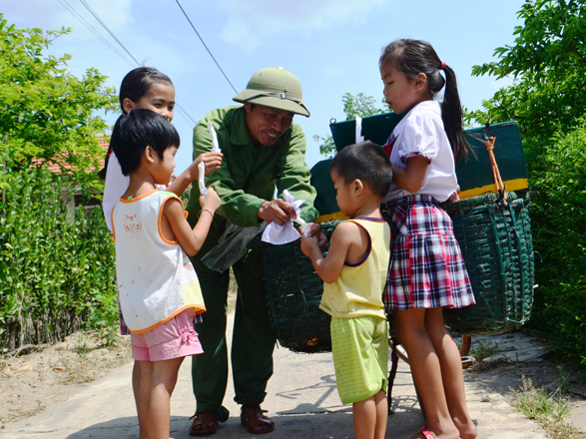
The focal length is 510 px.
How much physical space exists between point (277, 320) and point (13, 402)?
2446mm

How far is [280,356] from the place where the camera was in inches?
193

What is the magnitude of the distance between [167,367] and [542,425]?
1.82 m

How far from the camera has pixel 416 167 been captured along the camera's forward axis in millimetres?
2139

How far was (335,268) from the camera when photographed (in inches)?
80.7

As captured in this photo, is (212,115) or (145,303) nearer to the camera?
(145,303)

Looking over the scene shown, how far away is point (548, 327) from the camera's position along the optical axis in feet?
13.8

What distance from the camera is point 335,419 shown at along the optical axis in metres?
2.82

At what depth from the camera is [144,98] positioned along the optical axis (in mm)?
2602

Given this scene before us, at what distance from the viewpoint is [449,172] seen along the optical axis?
2213mm

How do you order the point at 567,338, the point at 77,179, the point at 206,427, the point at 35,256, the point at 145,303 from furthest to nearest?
the point at 77,179 → the point at 35,256 → the point at 567,338 → the point at 206,427 → the point at 145,303

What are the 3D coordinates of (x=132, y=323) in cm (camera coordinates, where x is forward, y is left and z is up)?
(206, 65, -42)

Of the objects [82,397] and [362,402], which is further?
[82,397]

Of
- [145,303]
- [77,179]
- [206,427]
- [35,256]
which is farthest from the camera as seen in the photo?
[77,179]

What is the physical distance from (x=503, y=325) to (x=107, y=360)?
3.92 metres

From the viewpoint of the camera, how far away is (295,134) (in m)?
2.89

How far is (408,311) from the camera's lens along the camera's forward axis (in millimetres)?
2185

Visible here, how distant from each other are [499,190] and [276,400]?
2.06m

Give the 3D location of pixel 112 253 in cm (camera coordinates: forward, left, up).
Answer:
(630, 222, -42)

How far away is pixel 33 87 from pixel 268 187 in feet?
16.5

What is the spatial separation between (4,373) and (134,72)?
3001 millimetres

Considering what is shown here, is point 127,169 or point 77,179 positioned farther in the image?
point 77,179

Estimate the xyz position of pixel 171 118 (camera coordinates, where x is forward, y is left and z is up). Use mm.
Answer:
(2703, 645, 537)
